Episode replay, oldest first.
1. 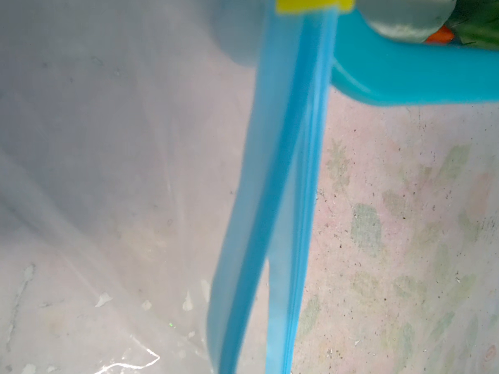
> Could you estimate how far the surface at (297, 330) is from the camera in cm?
21 cm
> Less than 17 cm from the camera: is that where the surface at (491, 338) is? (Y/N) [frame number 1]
N
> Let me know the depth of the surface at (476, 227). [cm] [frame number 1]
32 cm
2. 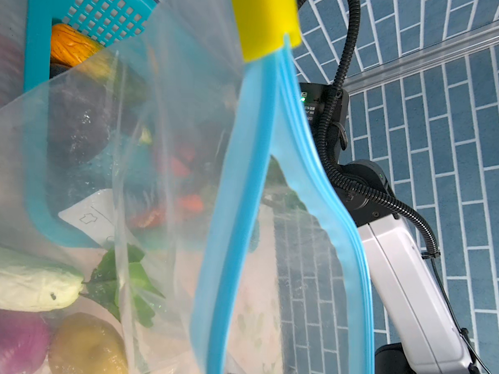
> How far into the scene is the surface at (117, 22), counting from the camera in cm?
33 cm
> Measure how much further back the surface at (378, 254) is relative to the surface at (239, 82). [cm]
23 cm
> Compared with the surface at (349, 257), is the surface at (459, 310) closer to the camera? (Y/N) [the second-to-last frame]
N
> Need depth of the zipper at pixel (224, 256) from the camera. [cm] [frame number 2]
7 cm
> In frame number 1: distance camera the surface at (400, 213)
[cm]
25 cm
